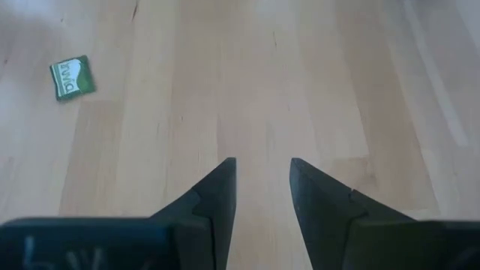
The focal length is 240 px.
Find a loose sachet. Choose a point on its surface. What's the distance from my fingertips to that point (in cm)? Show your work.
Where the fingertips would meet: pixel (263, 174), depth ≈ 10.9 cm
Loose sachet: pixel (73, 77), depth ≈ 25.8 cm
Forward = object depth − fingertip depth = 25.8 − 10.9 = 14.9 cm
Right of the fingertips ≈ -18.8 cm
Down from the fingertips ≈ -7.8 cm
Total distance = √(forward² + right² + down²) = √(14.9² + (-18.8)² + (-7.8)²) = 25.2 cm
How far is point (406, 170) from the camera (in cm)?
21.4
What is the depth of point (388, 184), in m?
0.21
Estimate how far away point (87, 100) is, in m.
0.25
